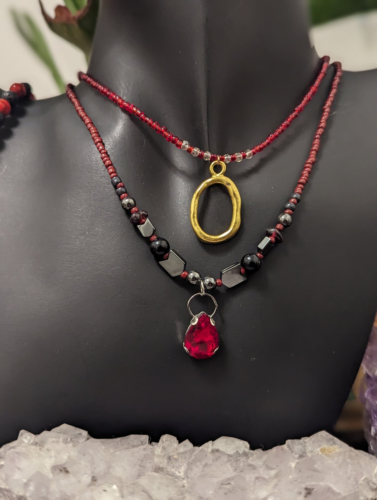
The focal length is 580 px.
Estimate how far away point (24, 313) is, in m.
0.23
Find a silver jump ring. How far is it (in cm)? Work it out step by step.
Location: (202, 295)
Edge pixels: (187, 302), (216, 303)
Size in the image = √((216 - 187)² + (303 - 302)²) = 29 px
Physical size ≈ 1.2 cm
Depth = focal length × physical size / size in the image = 580 × 1.2 / 29 = 24.0 cm
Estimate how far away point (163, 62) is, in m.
0.24
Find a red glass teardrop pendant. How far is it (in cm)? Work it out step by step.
Location: (201, 337)
Edge pixels: (199, 359), (203, 312)
Size in the image = √((203 - 199)² + (359 - 312)²) = 47 px
Physical size ≈ 1.8 cm
Depth = focal length × physical size / size in the image = 580 × 1.8 / 47 = 22.2 cm
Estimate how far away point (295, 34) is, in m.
0.25
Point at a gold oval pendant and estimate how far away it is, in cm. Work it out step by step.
Location: (233, 197)
Edge pixels: (214, 242), (221, 161)
Size in the image = √((221 - 214)² + (242 - 161)²) = 81 px
Physical size ≈ 3.4 cm
Depth = focal length × physical size / size in the image = 580 × 3.4 / 81 = 24.3 cm
